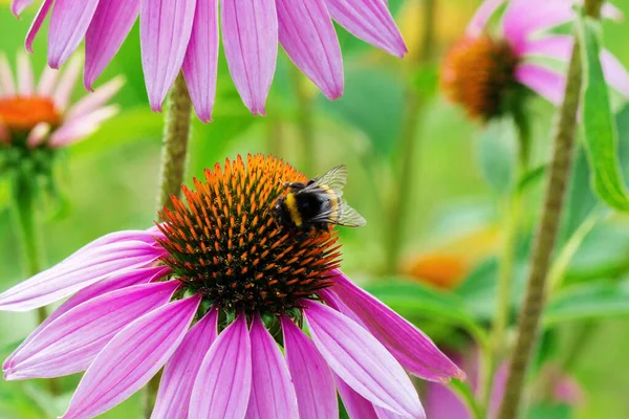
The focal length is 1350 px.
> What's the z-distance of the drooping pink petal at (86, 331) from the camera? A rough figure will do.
Roughly 0.24 m.
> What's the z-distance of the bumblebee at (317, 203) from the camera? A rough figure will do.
Roughly 0.28 m.
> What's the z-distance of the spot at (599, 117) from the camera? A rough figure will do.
Roughly 0.26 m.
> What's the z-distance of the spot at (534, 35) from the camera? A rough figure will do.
Roughly 0.36 m.
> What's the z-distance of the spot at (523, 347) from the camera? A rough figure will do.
Roughly 0.32 m.
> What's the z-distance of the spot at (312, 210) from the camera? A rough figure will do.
Roughly 0.28 m.
